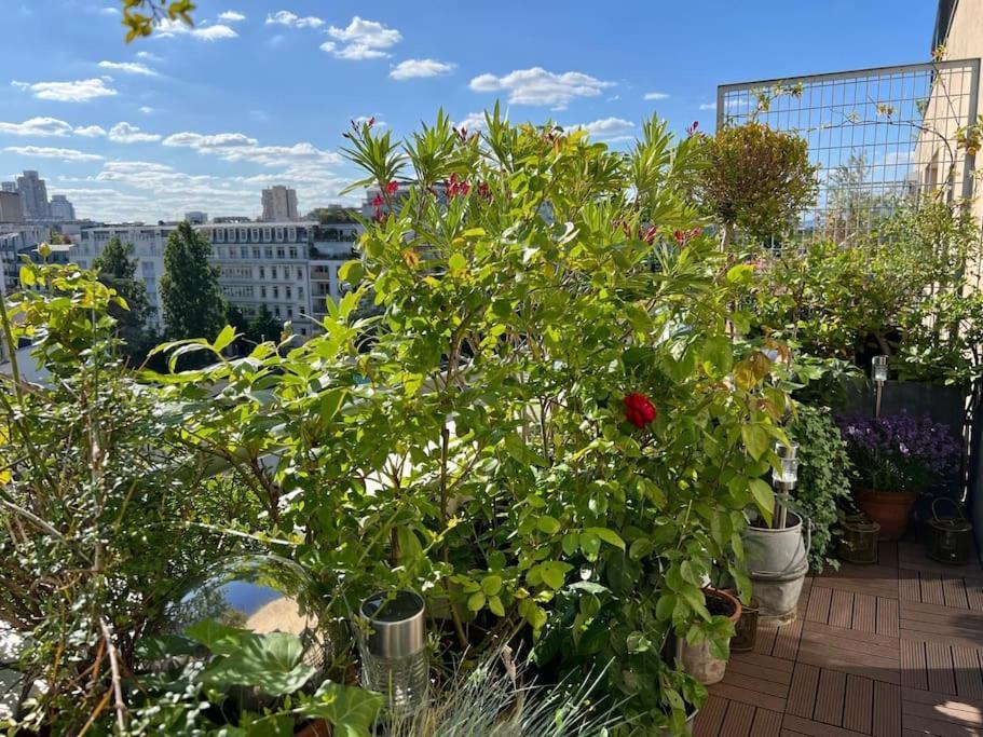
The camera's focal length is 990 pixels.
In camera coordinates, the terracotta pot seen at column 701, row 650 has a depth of 2.5 metres.
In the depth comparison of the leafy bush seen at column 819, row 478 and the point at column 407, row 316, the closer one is the point at column 407, row 316.
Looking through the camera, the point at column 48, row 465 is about 1.5 metres away.
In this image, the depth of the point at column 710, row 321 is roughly 1.8 metres.
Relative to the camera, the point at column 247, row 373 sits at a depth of 1.7 metres.
